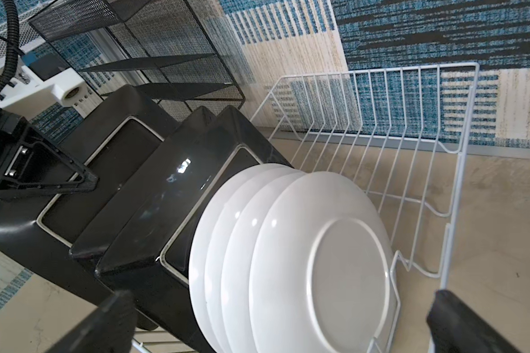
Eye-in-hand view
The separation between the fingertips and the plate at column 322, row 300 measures nineteen centimetres.
